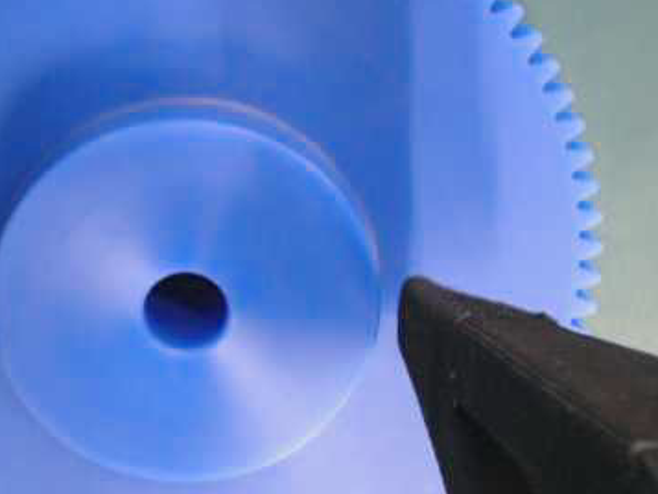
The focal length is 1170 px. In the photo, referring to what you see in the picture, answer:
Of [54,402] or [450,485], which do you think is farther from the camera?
[54,402]

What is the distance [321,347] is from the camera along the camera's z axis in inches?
6.68

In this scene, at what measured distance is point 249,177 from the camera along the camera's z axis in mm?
160

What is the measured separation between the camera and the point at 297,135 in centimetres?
16.6

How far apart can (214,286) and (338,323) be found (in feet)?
0.062

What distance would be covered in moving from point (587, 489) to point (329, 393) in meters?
0.072

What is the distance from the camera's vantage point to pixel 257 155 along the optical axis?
15.9 cm

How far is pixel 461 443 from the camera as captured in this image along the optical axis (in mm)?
143

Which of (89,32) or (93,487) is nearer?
(89,32)

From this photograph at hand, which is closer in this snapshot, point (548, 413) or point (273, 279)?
point (548, 413)

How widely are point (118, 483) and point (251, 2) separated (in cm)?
7.8

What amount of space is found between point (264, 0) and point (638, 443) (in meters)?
0.086

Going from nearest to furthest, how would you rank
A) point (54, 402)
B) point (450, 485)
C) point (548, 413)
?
point (548, 413), point (450, 485), point (54, 402)

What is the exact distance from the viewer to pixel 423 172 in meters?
0.170

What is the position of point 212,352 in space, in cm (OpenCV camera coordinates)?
(-1.7, 1.5, 16.8)

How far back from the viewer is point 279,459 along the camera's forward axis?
0.175m

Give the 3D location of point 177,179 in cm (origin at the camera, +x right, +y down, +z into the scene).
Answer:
(-2.1, -0.9, 15.9)

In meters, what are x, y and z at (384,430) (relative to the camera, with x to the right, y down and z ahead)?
(0.009, 0.029, 0.184)

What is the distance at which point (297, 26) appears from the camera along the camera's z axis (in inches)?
6.38

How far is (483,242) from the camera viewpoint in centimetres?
17.5

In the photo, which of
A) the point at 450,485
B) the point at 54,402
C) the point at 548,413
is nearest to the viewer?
the point at 548,413

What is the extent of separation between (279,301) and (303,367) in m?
0.011

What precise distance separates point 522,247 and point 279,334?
39mm
